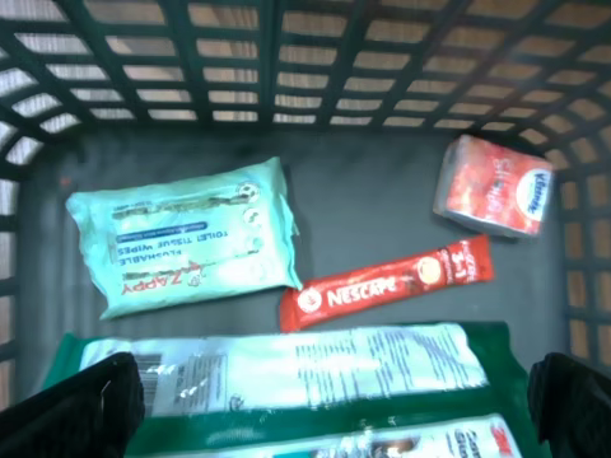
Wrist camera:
Verify: TCP axis passes within 4 cm of the red packet located at <334, 297>.
Nope
Is the wipes packet located at <186, 241> less than 13 cm away from the gripper tips or not?
Nope
Along the gripper's pointing direction, how far is the fingertip plane from the red packet located at <334, 297>?
15.2 cm
